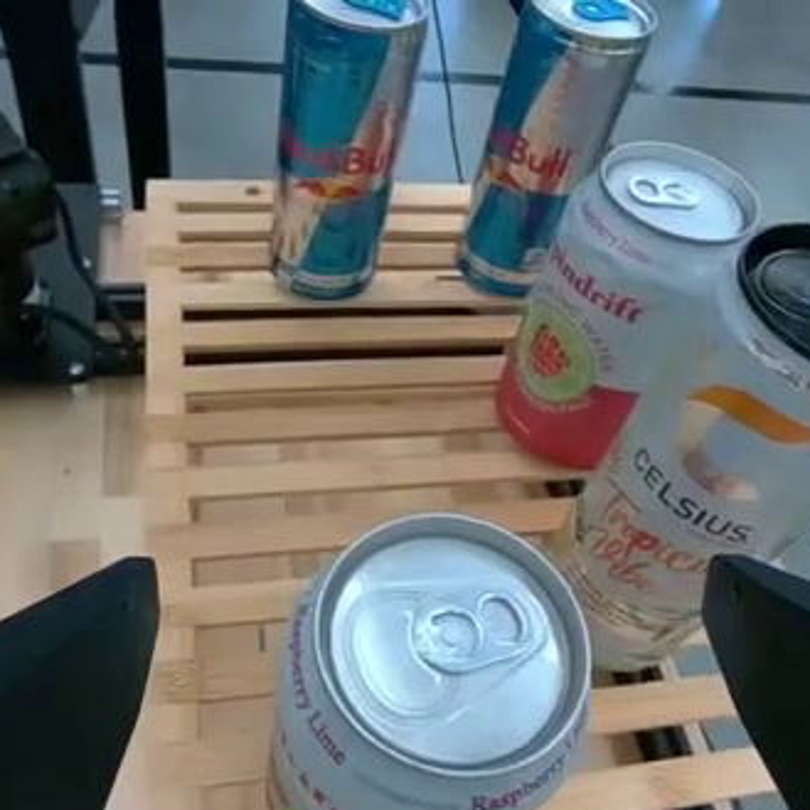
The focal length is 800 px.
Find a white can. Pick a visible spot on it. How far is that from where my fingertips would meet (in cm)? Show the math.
Where the fingertips would meet: pixel (441, 582), depth ≈ 10.9 cm
White can: pixel (434, 675), depth ≈ 15.1 cm
Ahead = object depth - fingertip depth = 15.1 - 10.9 = 4.2 cm
Right of the fingertips ≈ 0.3 cm
Down from the fingertips ≈ 2.5 cm
Straight-line distance = √(ahead² + right² + down²) = √(4.2² + 0.3² + 2.5²) = 4.9 cm
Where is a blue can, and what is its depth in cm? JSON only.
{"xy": [353, 38], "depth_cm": 28.3}
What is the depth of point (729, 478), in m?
0.20
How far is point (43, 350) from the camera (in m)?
0.53
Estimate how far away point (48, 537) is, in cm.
47.5
